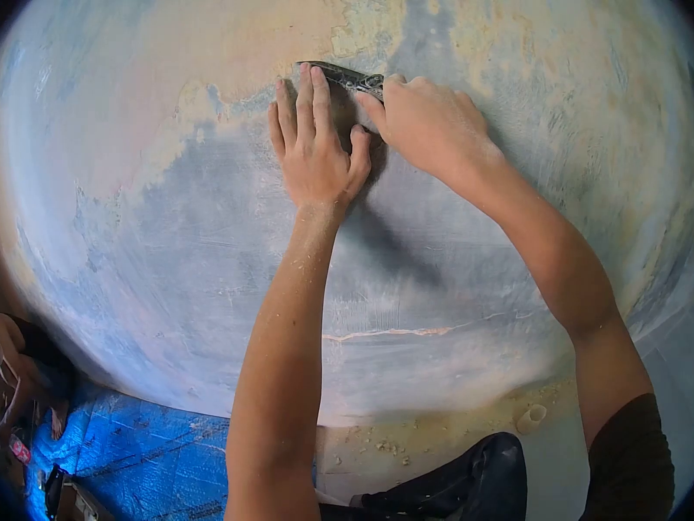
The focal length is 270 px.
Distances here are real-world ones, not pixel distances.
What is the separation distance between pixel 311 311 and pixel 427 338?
32.5 centimetres

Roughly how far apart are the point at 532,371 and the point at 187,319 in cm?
91.4

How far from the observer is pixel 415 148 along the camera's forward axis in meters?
0.194

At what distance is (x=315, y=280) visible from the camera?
24.5cm

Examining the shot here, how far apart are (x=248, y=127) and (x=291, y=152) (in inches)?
2.83

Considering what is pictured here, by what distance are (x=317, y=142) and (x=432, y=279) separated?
265 mm

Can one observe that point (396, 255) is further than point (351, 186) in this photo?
Yes

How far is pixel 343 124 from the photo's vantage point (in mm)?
280

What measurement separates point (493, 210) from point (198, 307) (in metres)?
0.476

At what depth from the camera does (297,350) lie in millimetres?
203

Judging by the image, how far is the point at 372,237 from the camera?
362 millimetres

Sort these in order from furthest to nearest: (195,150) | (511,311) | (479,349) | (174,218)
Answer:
(479,349), (511,311), (174,218), (195,150)

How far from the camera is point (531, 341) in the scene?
514mm

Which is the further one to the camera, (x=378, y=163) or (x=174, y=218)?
(x=174, y=218)

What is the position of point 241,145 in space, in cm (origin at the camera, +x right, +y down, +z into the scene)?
(-13.1, -14.1, 29.0)

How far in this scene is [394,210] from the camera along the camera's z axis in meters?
0.340

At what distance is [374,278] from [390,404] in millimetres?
422

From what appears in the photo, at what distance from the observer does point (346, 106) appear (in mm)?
271

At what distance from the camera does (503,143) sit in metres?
0.284

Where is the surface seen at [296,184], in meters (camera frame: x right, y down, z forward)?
(-0.058, -0.086, 0.292)

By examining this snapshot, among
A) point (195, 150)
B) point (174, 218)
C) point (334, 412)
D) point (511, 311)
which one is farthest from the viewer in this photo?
point (334, 412)

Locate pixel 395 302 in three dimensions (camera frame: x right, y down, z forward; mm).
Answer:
(78, 69, 425)
